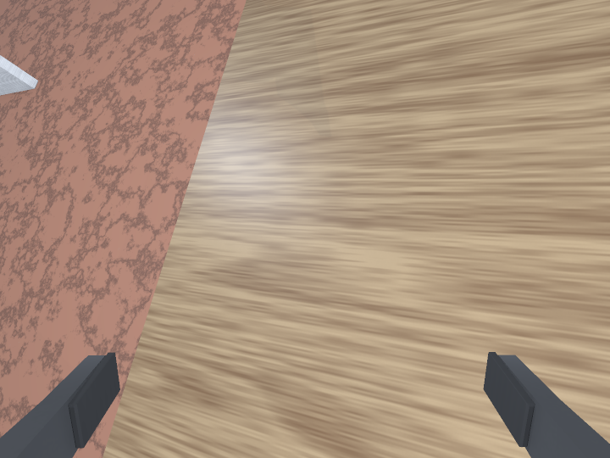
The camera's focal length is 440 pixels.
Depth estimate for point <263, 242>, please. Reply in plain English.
Somewhere near 11.4 inches.
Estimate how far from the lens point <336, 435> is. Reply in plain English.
Roughly 8.8 inches from the viewpoint.
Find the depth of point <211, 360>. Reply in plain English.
10.8 inches, roughly.
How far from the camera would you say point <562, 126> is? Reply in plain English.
Somewhere near 9.0 inches.
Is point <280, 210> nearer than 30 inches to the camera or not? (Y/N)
Y
